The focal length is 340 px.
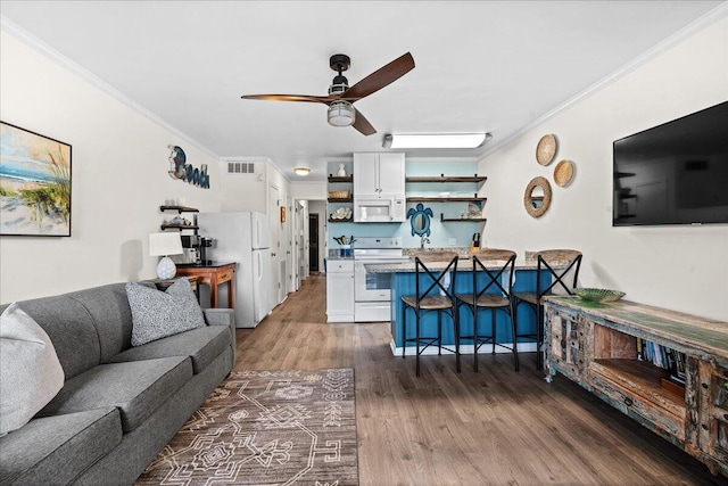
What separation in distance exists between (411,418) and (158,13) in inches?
116

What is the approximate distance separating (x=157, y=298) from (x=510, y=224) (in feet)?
13.7

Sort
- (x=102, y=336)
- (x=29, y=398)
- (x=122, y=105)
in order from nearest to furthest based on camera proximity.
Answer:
(x=29, y=398), (x=102, y=336), (x=122, y=105)

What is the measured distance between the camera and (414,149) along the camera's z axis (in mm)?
5098

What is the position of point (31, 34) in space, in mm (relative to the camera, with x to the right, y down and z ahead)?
(-2102, -1315, 2180)

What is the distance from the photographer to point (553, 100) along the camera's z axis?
11.1 ft

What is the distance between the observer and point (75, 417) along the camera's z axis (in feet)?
4.77

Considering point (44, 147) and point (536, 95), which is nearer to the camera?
point (44, 147)

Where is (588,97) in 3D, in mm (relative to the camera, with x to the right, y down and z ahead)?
(2039, -1321, 3131)

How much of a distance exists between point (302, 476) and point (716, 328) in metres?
2.36

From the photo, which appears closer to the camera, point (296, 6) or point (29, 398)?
point (29, 398)

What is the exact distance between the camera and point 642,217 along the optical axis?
2.45 m

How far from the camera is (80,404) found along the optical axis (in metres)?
1.61

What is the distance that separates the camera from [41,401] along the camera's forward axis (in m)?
1.45

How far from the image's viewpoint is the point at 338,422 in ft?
7.48

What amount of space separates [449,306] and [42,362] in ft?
8.82

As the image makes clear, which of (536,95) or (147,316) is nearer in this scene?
(147,316)

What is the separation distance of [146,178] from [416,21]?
305 cm

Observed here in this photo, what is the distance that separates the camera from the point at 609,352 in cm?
239

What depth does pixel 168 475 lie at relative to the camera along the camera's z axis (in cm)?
179

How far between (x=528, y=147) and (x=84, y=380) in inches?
182

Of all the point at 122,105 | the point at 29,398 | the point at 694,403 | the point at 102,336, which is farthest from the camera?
the point at 122,105

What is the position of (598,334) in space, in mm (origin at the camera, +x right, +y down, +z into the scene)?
(1626, 630, 2389)
